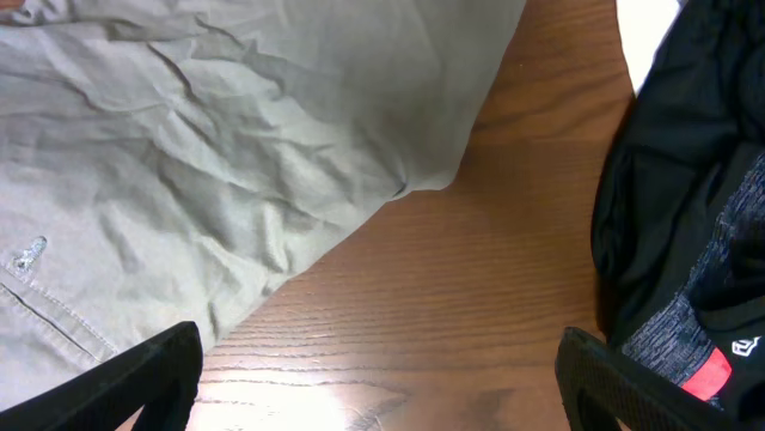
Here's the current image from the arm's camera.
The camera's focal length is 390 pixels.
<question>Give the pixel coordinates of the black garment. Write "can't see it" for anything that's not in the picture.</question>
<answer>(681,216)</answer>
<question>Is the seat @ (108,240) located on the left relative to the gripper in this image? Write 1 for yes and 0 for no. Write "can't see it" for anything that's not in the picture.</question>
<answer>can't see it</answer>
